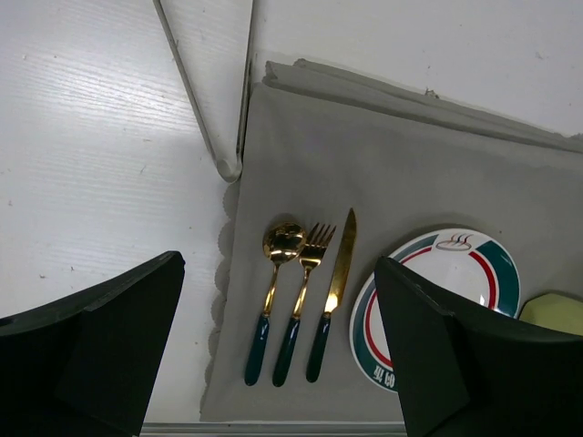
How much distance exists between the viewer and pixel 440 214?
0.36 meters

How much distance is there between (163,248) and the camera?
1.070ft

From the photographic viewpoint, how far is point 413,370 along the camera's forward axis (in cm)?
10.3

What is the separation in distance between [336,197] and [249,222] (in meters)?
0.09

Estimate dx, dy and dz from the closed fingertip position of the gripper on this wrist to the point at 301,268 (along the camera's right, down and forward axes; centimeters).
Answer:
(1.5, 2.9, 20.1)

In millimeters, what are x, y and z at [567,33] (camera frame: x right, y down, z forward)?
(268, -184, 346)

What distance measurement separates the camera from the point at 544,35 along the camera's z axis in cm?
34.2

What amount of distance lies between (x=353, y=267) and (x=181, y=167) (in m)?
0.19

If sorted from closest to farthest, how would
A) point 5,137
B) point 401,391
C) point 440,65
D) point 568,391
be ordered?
point 568,391 < point 401,391 < point 5,137 < point 440,65

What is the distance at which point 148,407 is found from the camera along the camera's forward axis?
374 mm

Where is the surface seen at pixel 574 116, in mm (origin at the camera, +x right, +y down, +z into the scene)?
(298, -112, 373)

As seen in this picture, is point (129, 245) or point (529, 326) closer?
point (529, 326)

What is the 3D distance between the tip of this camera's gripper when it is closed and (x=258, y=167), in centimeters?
16.7

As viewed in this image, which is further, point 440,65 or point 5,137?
point 440,65

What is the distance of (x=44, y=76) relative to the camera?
0.884 ft

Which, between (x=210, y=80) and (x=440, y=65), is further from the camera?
(x=440, y=65)

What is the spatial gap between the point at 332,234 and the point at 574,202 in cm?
27.9

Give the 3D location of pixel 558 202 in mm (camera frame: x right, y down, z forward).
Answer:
(293, -21, 388)

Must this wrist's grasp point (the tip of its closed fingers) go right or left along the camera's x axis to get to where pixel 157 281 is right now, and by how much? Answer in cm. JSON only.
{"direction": "left", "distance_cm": 4.1}

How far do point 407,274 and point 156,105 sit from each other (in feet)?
0.84

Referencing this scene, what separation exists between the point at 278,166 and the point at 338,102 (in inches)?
2.93

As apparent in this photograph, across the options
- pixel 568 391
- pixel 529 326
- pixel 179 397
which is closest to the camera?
pixel 568 391

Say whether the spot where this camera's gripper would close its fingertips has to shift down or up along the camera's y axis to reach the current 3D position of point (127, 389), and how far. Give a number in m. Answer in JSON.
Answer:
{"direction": "down", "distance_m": 0.032}

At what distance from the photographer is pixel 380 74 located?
0.32 meters

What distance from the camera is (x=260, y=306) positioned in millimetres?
353

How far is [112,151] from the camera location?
0.29 m
